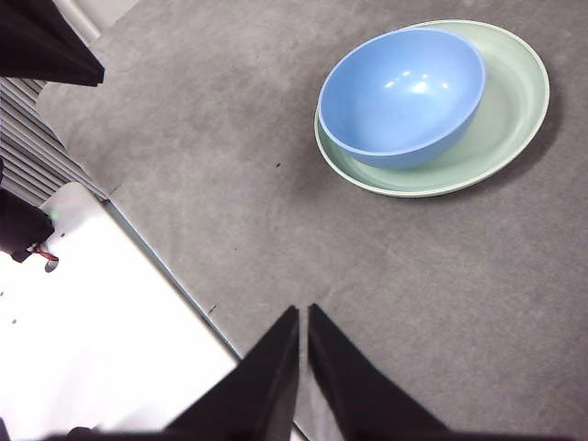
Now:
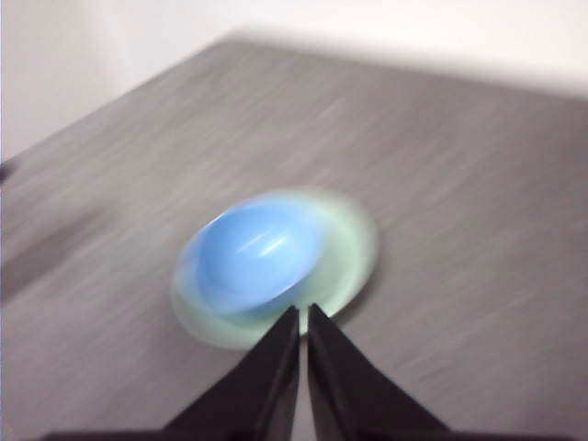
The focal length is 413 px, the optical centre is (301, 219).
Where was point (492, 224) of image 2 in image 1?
out of view
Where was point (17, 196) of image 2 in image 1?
[142, 49]
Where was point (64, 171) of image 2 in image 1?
[182, 18]
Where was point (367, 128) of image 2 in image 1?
out of view
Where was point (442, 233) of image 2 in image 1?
out of view
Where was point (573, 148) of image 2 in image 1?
out of view
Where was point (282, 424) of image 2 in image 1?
on the gripper
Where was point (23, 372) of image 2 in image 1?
[170, 220]
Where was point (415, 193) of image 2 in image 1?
out of view
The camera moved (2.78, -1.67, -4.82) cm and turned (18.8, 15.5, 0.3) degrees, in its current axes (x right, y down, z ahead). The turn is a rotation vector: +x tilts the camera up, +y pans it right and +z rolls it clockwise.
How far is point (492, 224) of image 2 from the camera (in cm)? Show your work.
Same point in image 1: out of view, so can't triangulate
Depth ≈ 46.9 cm
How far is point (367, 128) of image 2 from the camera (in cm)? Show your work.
Same point in image 1: out of view, so can't triangulate
Depth ≈ 64.6 cm
